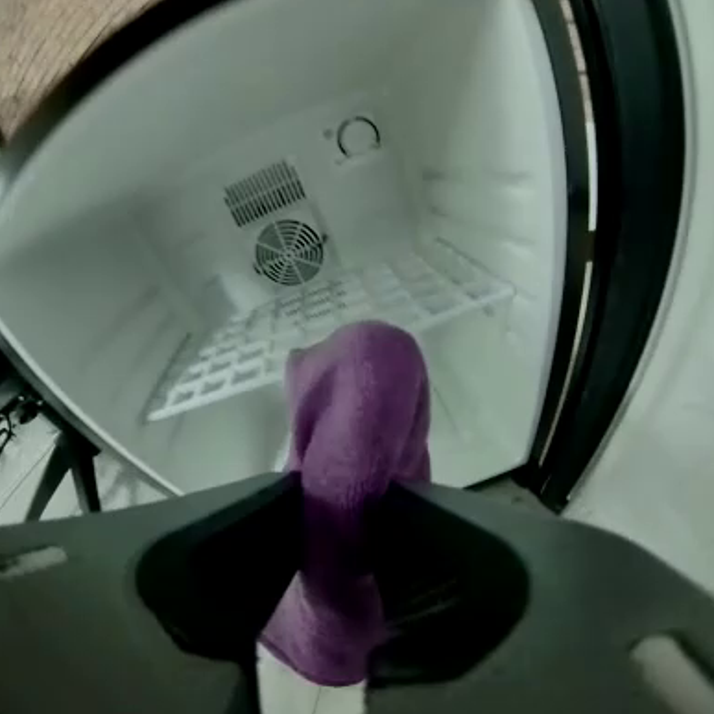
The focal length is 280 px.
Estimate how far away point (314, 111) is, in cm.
23.3
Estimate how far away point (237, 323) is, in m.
0.343
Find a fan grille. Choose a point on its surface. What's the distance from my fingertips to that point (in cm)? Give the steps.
Where the fingertips would meet: pixel (320, 466), depth ≈ 10.7 cm
Fan grille: pixel (290, 251), depth ≈ 31.6 cm
Forward = object depth − fingertip depth = 31.6 − 10.7 = 20.9 cm
Right of the fingertips ≈ -4.8 cm
Down from the fingertips ≈ -15.1 cm
Distance = √(forward² + right² + down²) = √(20.9² + (-4.8)² + (-15.1)²) = 26.2 cm
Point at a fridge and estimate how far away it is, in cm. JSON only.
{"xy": [327, 141], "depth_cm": 25.5}
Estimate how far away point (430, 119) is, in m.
0.181
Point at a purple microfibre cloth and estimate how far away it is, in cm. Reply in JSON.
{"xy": [357, 390], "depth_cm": 9.2}
